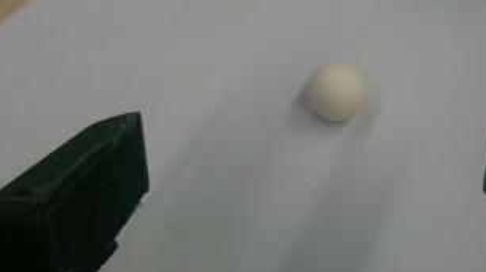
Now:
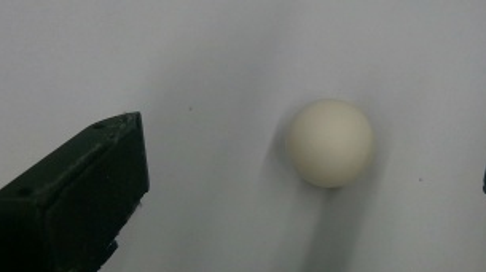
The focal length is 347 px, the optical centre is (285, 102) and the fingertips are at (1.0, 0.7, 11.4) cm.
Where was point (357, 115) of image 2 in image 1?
[358, 73]
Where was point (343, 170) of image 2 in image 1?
[344, 110]
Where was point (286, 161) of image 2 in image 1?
[303, 103]
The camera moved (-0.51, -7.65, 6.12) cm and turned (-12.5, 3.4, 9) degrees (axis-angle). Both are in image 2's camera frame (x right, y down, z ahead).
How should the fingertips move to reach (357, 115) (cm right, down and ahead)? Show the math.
In image 1: (358, 73)
Lens distortion: small
Without the rotation = (358, 73) rotated by (12.5, -3.4, -9) degrees = (328, -15)
Parallax in y = -15 - 115 = -130 px
Pixels from centre = -15 - 102 = -117 px
Depth = (focal length * move down - pixels from centre * move ahead) / parallax = (347 * (-7.65) - (-117) * 6.12) / (-130) = (-2654.55 - (-716.04)) / (-130) = -1938.51 / (-130) = 14.9 cm
Right of the camera = (x - centre x) * depth / focal length = (357 - 285) * 14.9 / 347 = 3.1 cm
Down from the camera = (y - centre y) * depth / focal length = (115 - 102) * 14.9 / 347 = 0.6 cm
Offset = (right, down, depth) - fingertips = (3.1, 0.6, 14.9) - (1.0, 0.7, 11.4) = (2.1, -0.1, 3.5) cm
Between the fingers? no
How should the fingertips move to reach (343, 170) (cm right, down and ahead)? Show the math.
In image 1: (344, 110)
Lens distortion: small
Without the rotation = (344, 110) rotated by (12.5, -3.4, -9) degrees = (319, 26)
Parallax in y = 26 - 170 = -144 px
Pixels from centre = 26 - 102 = -76 px
Depth = (focal length * move down - pixels from centre * move ahead) / parallax = (347 * (-7.65) - (-76) * 6.12) / (-144) = (-2654.55 - (-465.12)) / (-144) = -2189.43 / (-144) = 15.2 cm
Right of the camera = (x - centre x) * depth / focal length = (343 - 285) * 15.2 / 347 = 2.5 cm
Down from the camera = (y - centre y) * depth / focal length = (170 - 102) * 15.2 / 347 = 3.0 cm
Offset = (right, down, depth) - fingertips = (2.5, 3.0, 15.2) - (1.0, 0.7, 11.4) = (1.5, 2.3, 3.8) cm
Between the fingers? no
